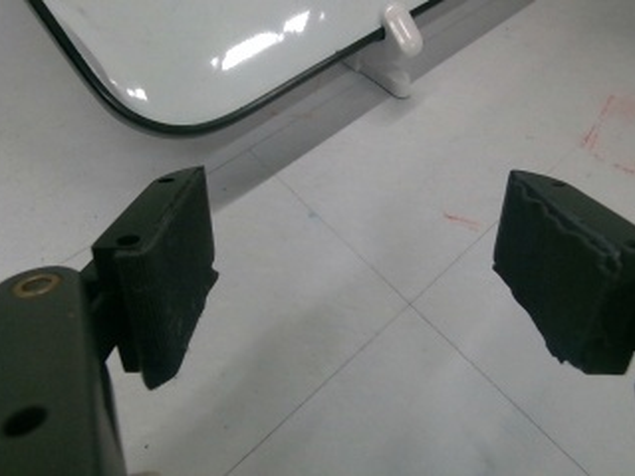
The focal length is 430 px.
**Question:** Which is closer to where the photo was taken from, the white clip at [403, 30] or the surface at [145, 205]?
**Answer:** surface at [145, 205]

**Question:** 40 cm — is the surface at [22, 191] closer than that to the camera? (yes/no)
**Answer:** yes

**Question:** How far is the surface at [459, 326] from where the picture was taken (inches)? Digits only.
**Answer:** 5.7

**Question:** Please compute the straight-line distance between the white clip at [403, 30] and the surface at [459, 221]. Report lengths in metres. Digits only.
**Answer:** 0.081

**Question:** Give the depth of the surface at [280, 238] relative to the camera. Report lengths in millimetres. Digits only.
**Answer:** 161

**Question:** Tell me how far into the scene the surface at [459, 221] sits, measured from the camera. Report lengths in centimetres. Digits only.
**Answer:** 16.6

